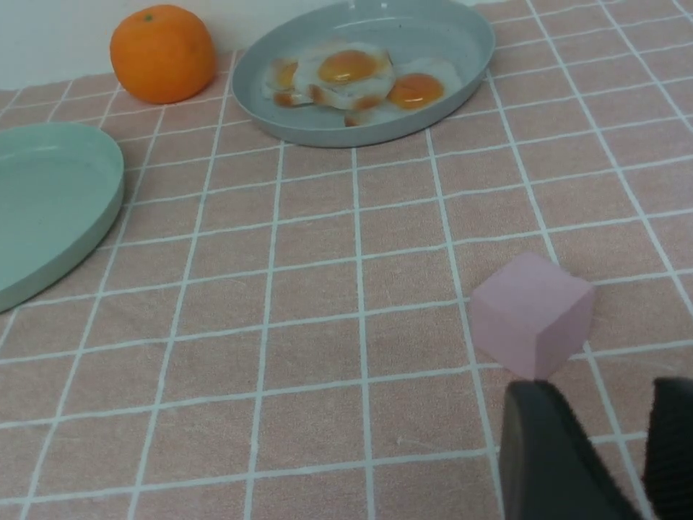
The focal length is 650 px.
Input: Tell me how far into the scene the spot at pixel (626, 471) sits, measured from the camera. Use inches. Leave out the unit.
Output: 9.4
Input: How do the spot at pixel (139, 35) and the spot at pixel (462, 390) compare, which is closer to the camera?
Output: spot at pixel (462, 390)
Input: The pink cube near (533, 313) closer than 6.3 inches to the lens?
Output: nope
